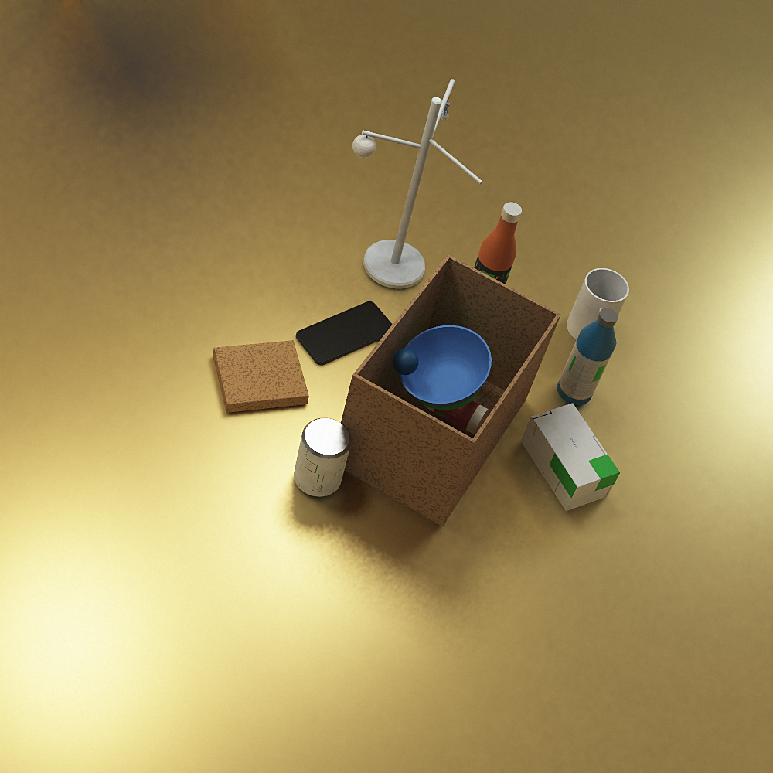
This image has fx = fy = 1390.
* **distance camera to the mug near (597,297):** 231 centimetres
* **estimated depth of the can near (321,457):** 202 centimetres
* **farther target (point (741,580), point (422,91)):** Point (422,91)
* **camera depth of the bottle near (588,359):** 222 centimetres
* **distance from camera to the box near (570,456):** 215 centimetres
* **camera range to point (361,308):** 235 centimetres
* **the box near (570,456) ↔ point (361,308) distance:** 45 centimetres
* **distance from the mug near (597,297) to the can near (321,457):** 59 centimetres
